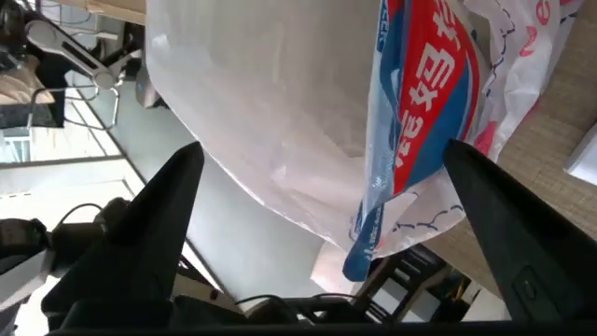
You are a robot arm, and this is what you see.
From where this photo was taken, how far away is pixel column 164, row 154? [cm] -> 214.3 centimeters
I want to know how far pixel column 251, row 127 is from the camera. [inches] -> 10.7 inches
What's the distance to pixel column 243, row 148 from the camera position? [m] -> 0.261 meters
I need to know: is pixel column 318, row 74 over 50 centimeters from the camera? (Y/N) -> N
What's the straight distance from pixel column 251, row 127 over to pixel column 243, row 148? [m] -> 0.023 meters
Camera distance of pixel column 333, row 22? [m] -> 0.284 meters
